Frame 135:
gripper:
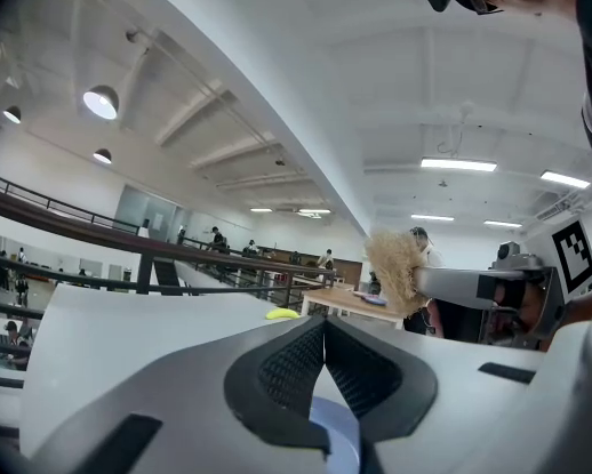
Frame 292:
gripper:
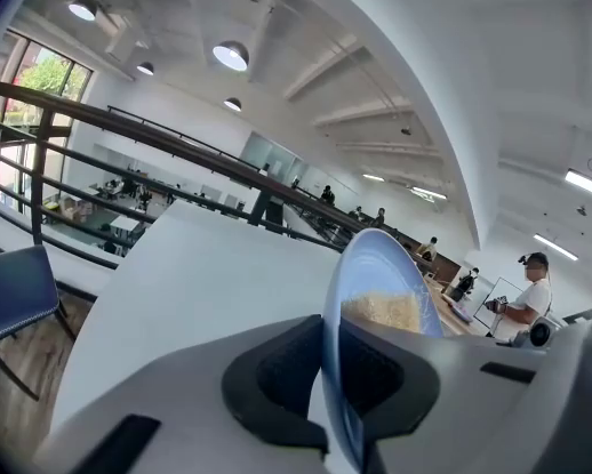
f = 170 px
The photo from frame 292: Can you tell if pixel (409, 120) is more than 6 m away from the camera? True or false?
false

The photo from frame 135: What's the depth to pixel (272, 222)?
6.99 m

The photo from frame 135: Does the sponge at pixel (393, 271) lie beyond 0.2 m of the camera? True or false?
false

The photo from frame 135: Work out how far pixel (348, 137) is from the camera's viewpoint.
2.77 m

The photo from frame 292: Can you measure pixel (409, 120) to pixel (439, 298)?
3.75 m

